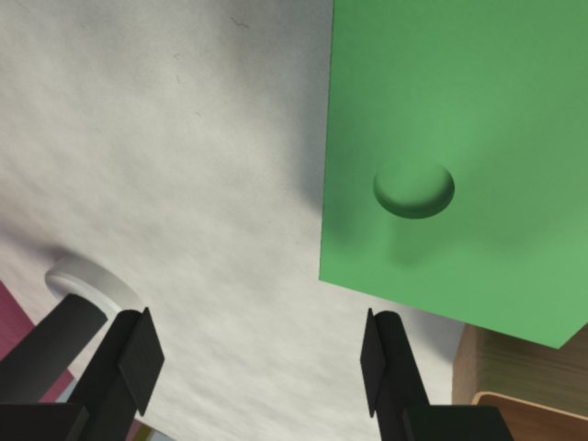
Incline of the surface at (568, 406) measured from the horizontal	89°
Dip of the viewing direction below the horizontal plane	43°
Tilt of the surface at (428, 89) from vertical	90°
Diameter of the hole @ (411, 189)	0.02 m
